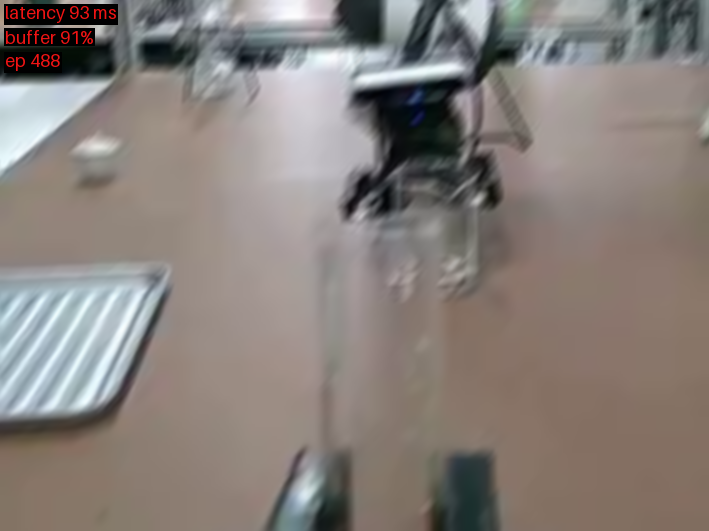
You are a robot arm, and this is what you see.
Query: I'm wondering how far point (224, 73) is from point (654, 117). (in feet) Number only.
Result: 2.4
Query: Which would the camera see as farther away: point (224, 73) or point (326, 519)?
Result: point (224, 73)
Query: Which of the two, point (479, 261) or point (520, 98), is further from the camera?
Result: point (520, 98)
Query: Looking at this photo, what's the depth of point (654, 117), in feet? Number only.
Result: 4.5
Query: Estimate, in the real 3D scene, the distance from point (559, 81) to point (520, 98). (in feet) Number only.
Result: 0.5
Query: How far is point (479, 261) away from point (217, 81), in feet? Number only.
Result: 3.0
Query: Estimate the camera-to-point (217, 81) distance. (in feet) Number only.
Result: 5.5
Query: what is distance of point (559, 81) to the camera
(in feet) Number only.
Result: 5.5
